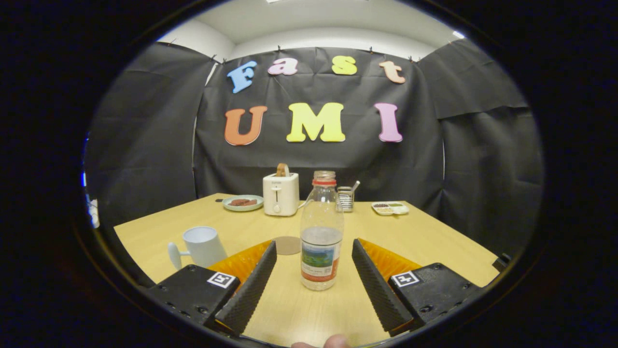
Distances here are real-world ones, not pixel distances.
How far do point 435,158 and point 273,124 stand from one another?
1.072 meters

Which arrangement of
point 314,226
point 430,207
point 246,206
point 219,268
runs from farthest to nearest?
point 430,207
point 246,206
point 314,226
point 219,268

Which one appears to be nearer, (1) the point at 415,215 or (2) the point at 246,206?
(1) the point at 415,215

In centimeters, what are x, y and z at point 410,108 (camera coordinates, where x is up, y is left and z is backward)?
(54.3, -64.1, -80.7)

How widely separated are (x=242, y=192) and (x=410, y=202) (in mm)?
1065

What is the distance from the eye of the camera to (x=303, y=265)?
8.04 inches

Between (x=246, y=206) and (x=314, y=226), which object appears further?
(x=246, y=206)

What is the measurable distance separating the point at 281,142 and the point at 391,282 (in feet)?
3.062

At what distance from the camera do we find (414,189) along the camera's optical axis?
827 mm

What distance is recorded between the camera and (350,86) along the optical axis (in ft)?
2.877

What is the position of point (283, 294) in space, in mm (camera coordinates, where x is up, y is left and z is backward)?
(-212, 50, -188)

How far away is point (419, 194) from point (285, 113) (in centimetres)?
102.9

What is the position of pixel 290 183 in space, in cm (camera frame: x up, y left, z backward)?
(-1.5, 8.2, -56.7)

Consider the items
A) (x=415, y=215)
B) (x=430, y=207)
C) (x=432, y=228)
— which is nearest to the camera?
(x=432, y=228)

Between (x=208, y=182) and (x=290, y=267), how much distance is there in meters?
1.051

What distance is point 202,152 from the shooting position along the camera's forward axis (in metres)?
0.984

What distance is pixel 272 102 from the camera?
36.70 inches

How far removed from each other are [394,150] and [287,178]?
65.8 cm

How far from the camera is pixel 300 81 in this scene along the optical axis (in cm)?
91.7

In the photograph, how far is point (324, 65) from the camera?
2.929ft

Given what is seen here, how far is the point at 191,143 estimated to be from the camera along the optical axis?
3.152 ft

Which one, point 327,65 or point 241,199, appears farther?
point 327,65

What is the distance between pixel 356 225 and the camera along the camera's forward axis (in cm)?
46.5
